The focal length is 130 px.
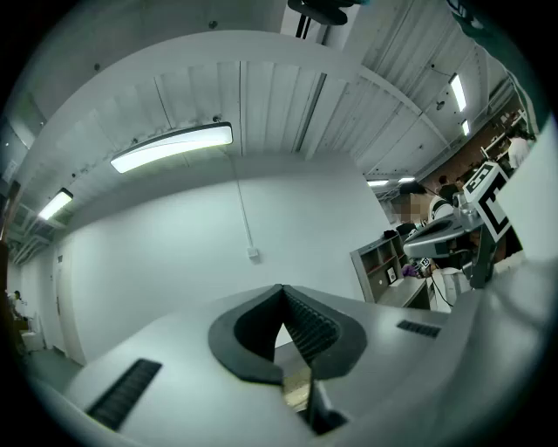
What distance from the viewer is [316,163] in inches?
68.02

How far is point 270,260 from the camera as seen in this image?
1152mm

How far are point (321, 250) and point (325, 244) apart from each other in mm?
86

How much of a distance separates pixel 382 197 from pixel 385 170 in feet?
7.788

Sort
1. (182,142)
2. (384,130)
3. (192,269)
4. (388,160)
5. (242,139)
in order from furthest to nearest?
(388,160) → (384,130) → (242,139) → (192,269) → (182,142)

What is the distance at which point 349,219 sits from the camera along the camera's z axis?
57.99 inches

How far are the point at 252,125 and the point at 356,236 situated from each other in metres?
1.702

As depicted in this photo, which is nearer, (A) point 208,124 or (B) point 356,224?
(A) point 208,124

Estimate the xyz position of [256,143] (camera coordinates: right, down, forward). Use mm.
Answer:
(-275, -958, 1455)

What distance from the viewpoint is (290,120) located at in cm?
126.4

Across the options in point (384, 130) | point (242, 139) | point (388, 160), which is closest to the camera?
point (242, 139)

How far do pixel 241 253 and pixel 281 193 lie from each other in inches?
29.96

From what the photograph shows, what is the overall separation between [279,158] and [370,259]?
5.502ft

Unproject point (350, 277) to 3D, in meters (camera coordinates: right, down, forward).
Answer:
(0.736, 0.575, 1.217)

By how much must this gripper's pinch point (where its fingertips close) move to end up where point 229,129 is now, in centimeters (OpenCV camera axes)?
(-39.9, -78.4, 76.8)

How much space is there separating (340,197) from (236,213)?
125.9 centimetres

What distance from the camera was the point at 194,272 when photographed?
98.8 cm

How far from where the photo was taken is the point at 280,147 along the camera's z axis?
1601mm

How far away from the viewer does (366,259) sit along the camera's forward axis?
1.303 meters

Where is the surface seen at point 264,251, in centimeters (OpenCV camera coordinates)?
(-13.4, 26.3, 117.4)

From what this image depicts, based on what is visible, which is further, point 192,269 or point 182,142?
point 192,269

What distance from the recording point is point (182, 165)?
4.392 feet

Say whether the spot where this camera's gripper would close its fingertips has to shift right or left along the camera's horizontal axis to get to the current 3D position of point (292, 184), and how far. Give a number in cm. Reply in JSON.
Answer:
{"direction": "right", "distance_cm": 14.6}

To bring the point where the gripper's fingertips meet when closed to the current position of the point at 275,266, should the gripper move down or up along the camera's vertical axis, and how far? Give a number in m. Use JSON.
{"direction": "down", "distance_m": 0.345}

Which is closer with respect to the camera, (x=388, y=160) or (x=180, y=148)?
(x=180, y=148)

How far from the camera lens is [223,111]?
971 mm

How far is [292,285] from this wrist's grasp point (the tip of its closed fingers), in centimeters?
112.1
